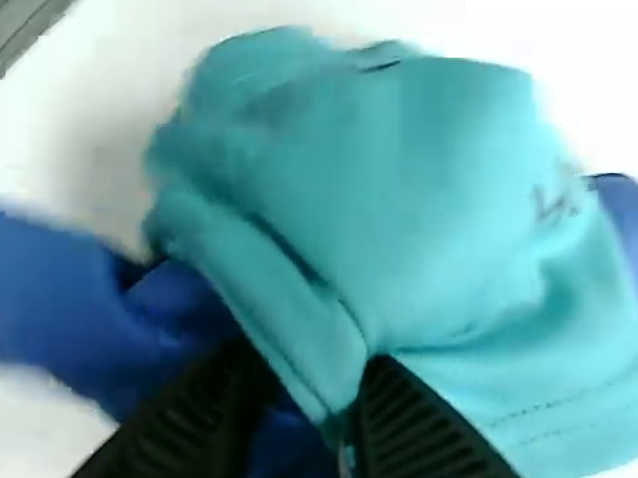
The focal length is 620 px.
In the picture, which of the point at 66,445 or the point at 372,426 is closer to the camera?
the point at 372,426

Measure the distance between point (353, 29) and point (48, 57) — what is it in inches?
6.84

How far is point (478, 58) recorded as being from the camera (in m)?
0.339

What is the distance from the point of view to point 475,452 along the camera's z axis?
0.096 meters

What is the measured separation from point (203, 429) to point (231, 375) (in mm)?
16

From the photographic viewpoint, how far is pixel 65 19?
36.4 centimetres

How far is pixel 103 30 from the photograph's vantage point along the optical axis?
36.0cm

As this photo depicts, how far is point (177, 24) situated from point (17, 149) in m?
0.113

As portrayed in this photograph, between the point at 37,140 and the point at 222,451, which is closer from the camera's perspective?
the point at 222,451

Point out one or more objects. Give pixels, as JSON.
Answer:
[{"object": "teal shirt", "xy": [417, 230]}]

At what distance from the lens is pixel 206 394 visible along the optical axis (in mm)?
109

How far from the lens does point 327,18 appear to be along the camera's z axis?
353mm

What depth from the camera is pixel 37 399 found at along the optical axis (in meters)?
0.319

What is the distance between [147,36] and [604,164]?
0.844 ft

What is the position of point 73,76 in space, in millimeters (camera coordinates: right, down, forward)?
(-138, -92, 355)

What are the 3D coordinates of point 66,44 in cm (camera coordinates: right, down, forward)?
(-14.4, -11.1, 36.0)

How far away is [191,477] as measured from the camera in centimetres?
8.8
